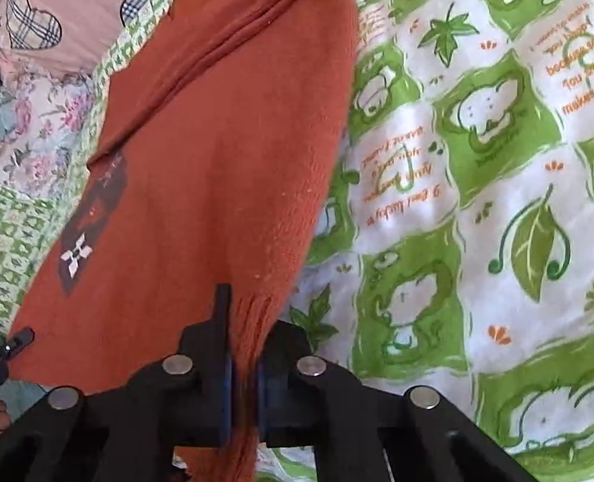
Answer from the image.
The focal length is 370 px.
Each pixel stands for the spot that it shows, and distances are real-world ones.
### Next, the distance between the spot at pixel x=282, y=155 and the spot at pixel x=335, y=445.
13.1 cm.

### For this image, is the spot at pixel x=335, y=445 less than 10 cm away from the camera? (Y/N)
Y.

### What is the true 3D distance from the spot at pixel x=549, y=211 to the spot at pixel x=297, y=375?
7.7 cm.

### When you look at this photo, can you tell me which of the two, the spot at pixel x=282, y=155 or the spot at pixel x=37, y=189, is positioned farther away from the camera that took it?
The spot at pixel x=37, y=189.

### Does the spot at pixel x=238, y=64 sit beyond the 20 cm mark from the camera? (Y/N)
Y.

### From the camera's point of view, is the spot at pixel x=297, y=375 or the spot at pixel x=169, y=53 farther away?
The spot at pixel x=169, y=53.

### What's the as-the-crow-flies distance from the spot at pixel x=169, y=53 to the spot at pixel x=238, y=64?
22.4 cm.

